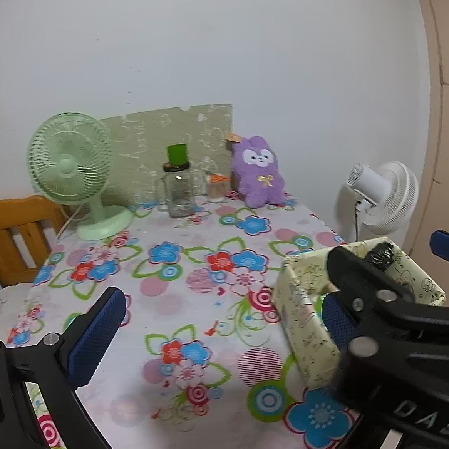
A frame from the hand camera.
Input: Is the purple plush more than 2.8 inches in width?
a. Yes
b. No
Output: a
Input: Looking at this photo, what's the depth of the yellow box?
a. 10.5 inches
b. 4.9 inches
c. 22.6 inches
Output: a
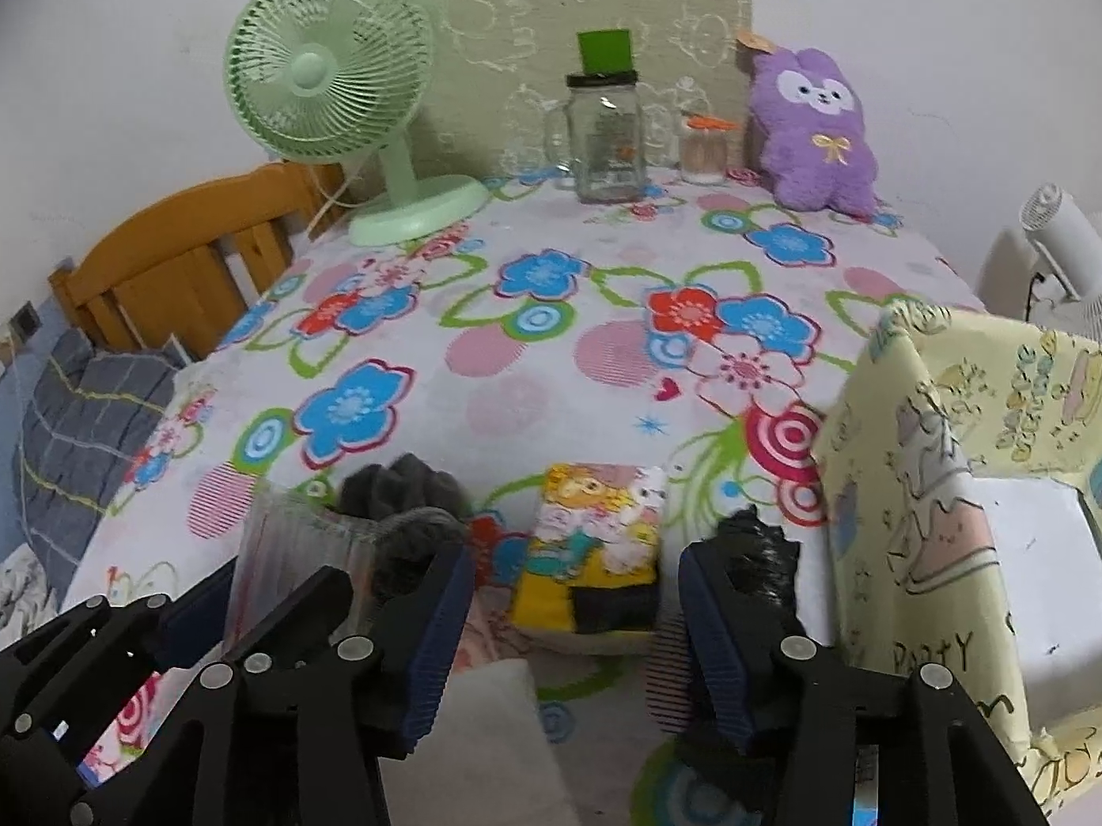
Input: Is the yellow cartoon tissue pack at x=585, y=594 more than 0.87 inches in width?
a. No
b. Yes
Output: b
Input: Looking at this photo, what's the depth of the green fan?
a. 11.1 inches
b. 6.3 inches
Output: a
